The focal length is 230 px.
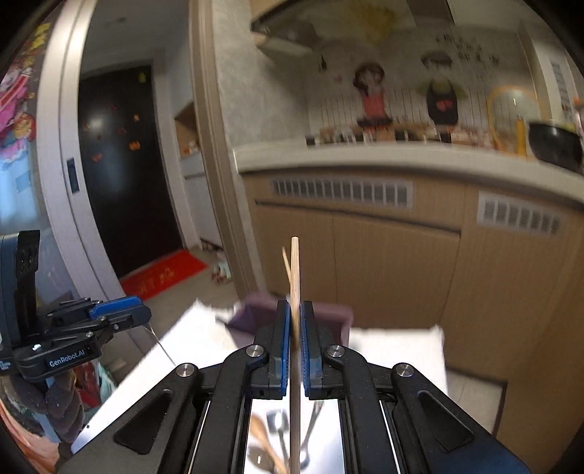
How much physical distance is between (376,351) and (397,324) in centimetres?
49.1

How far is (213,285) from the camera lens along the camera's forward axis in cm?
162.1

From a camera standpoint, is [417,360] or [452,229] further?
[452,229]

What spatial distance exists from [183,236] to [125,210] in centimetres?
73.0

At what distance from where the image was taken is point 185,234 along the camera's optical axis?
7.501 feet

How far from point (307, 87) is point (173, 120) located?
146.6 centimetres

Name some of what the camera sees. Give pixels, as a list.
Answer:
- wooden chopstick (295, 277)

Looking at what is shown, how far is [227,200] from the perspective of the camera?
3.413 feet

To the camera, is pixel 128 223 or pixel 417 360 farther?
pixel 128 223

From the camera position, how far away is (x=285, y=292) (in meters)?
1.239

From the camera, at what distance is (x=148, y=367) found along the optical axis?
0.367m

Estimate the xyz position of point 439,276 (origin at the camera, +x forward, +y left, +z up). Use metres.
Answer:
(0.585, -0.451, -0.092)

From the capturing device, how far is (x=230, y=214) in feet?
3.518

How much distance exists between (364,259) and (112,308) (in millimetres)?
751

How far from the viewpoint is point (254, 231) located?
3.904ft

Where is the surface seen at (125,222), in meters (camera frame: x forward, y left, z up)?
(1.839, 1.733, 0.258)

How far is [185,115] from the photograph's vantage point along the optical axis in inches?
68.74
